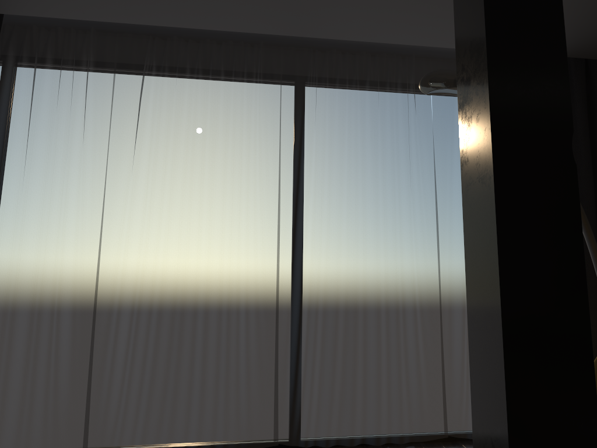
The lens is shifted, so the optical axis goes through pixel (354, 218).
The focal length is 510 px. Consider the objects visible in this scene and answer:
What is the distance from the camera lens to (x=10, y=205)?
10.4ft

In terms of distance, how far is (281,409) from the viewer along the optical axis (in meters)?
3.20

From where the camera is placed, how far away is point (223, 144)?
347 centimetres

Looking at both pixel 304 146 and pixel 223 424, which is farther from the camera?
pixel 304 146

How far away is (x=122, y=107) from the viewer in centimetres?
336

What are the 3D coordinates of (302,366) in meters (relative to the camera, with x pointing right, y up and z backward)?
(-0.33, -0.94, -3.27)

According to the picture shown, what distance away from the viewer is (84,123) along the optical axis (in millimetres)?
3276

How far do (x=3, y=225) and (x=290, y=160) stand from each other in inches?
70.3

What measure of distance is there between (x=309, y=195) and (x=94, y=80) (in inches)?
63.1

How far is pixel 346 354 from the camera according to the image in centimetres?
334

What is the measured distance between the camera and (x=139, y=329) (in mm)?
3131

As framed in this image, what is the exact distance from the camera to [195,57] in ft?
11.6

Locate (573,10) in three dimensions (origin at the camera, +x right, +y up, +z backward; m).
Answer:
(1.23, 1.17, -2.88)

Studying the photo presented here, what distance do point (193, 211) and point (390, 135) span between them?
1.44m

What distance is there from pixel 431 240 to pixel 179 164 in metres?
1.76

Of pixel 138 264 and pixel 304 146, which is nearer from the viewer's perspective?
pixel 138 264

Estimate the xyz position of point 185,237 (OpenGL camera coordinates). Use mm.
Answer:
(-1086, -116, -3280)

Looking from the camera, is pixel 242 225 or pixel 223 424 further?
pixel 242 225

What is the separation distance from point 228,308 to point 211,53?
1.75m

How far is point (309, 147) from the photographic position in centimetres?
347

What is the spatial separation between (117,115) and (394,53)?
196 cm
